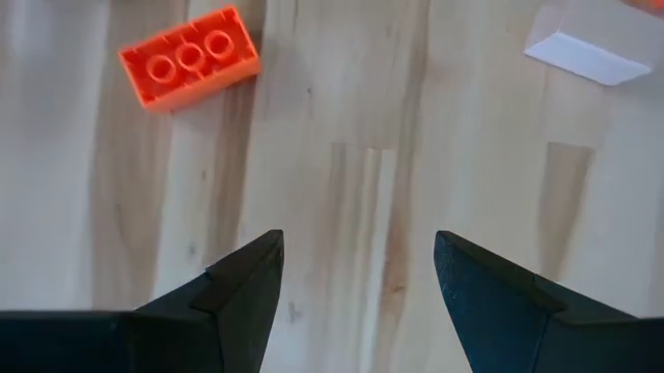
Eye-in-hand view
Please give the horizontal and the vertical move that line up the jaws with the white block @ column 598, row 37. Report lengths in cm. Return JSON. Use signs: + is left and up.
=> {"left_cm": -13.1, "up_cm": 7.1}
The red-orange block @ column 190, row 61 - up or down from the gripper's centerline in the wrist image? Return JSON.
=> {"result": "up"}
L/R offset to the red-orange block @ column 190, row 61 from the tips? Report lengths in cm. Return JSON. Use signs: + is left.
=> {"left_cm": 8.6}
